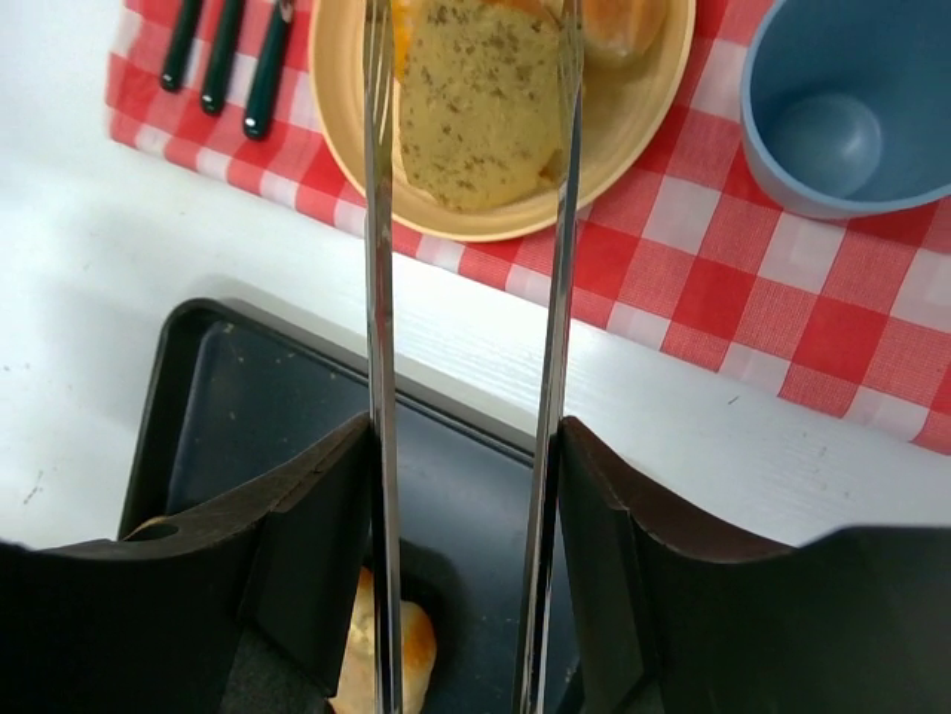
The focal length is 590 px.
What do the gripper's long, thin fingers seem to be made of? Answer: Shiny metal
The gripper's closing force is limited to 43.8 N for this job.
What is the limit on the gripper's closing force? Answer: 43.8 N
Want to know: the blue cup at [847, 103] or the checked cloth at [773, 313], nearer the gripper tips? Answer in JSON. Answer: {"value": "checked cloth"}
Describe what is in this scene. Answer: A red and white checked cloth lies on a white surface, holding a yellow plate of bread-like food, a blue cup and some utensils with dark green handles. Below it is a black tray with more bread-like food on it. The gripper's two long fingers reach up over the tray and the plate.
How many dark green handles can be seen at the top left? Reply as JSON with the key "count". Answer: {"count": 3}
